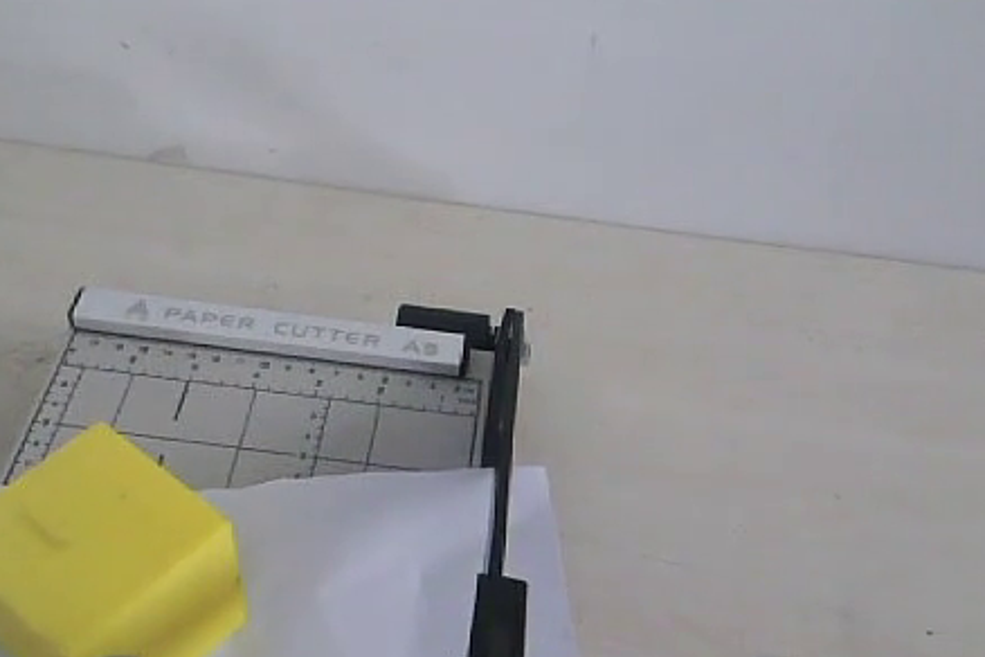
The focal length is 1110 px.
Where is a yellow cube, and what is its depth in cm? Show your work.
Pixel: (95, 556)
Opposite edges: (5, 650), (202, 500)
Span in pixels = sqrt((202 - 5)^2 + (650 - 500)^2) = 248 px
Physical span: about 8.0 cm
Depth = focal length * physical span / span in pixels = 1110 * 8.0 / 248 = 35.8 cm
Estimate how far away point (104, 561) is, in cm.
32.6
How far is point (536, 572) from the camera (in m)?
0.414
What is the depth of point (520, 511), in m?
0.431
